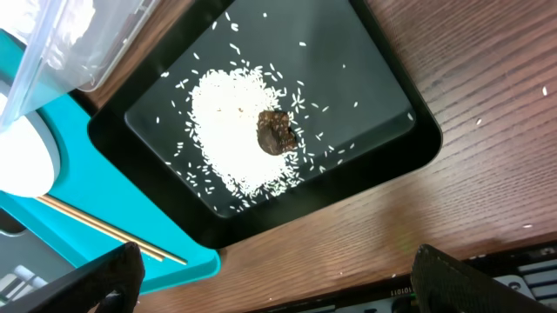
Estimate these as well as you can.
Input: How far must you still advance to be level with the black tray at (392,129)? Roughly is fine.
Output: 16 cm.
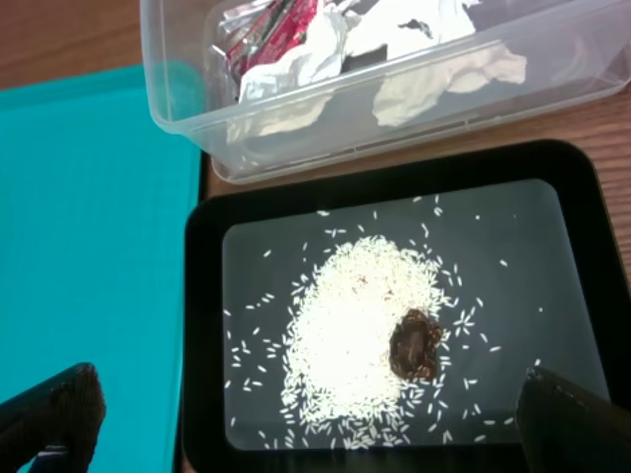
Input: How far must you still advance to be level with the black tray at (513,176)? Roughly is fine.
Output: 22 cm.
